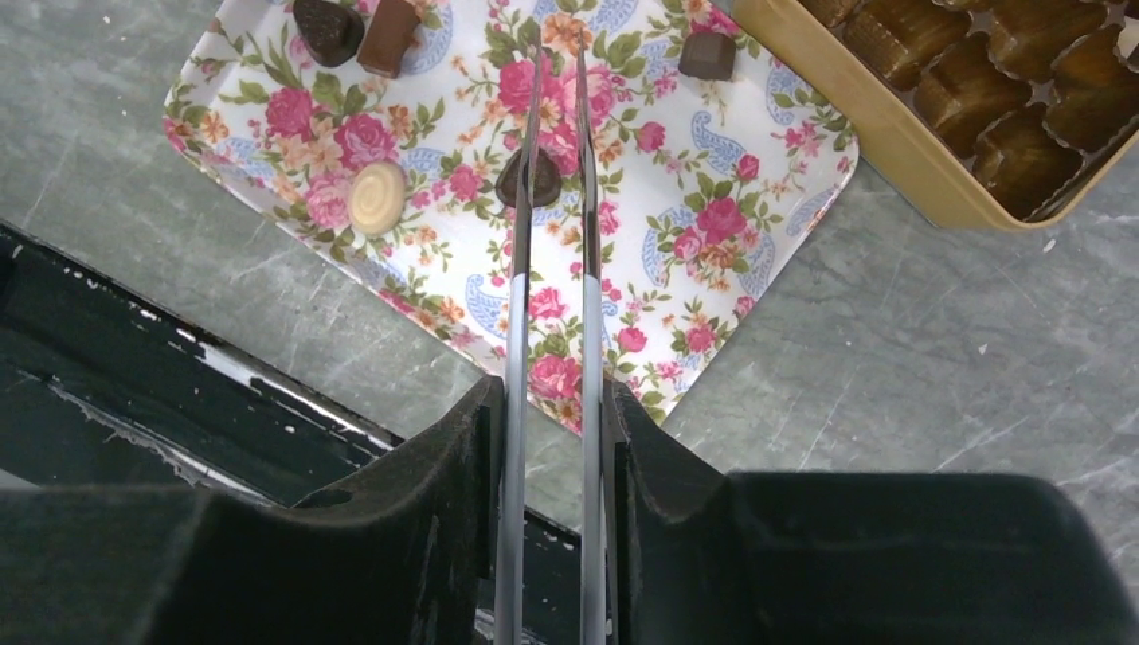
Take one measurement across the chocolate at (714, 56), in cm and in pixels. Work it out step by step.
Physical size ≈ 2.6 cm
Opposite edges: (681, 51), (734, 60)
Size in the image = √((734 − 681)² + (60 − 51)²) = 54 px
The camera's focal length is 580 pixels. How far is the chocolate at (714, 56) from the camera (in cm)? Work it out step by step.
Distance = focal length × physical size ÷ size in the image = 580 × 2.6 ÷ 54 = 27.9 cm
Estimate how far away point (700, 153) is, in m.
0.305
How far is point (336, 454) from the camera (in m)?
0.327
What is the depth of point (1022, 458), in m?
0.343
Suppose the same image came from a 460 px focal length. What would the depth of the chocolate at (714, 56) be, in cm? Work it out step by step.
Distance = focal length × physical size ÷ size in the image = 460 × 2.6 ÷ 54 = 22.1 cm
